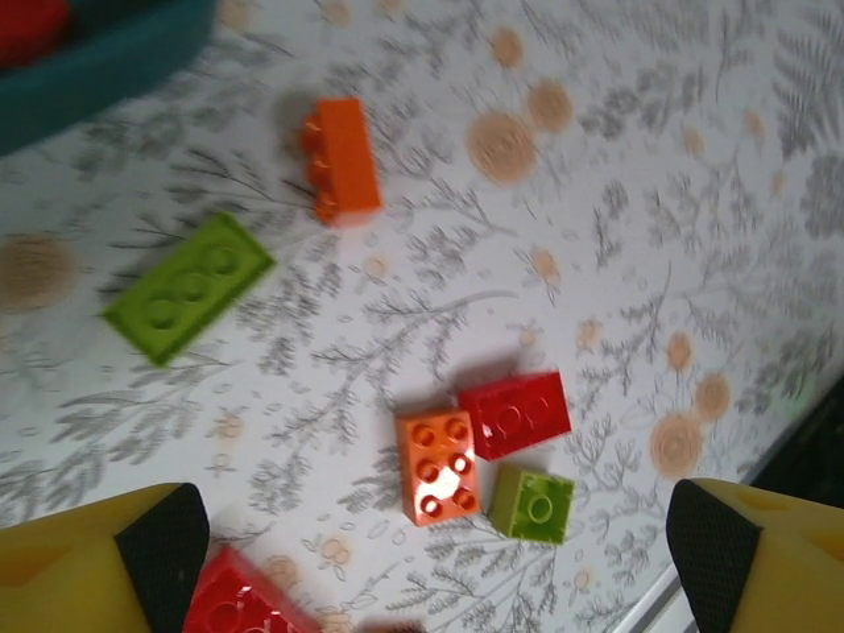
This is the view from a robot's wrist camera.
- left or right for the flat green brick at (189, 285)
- From what I can see, left.
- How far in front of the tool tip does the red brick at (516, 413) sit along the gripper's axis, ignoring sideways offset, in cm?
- Approx. 13.1 cm.
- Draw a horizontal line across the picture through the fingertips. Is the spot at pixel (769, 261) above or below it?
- The spot at pixel (769, 261) appears above the fingertips in the picture.
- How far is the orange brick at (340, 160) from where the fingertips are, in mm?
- Around 157 mm, I'd say.
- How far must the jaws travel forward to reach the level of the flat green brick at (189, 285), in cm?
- Around 12.2 cm to go.
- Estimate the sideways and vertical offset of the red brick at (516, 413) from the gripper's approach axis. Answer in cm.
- You'd move 4.0 cm right and 7.6 cm down.
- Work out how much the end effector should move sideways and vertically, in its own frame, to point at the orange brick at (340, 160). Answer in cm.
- You'd move 3.7 cm left and 3.8 cm up.
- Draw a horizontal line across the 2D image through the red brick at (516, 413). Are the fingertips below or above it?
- In the 2D image, the fingertips are below the red brick at (516, 413).
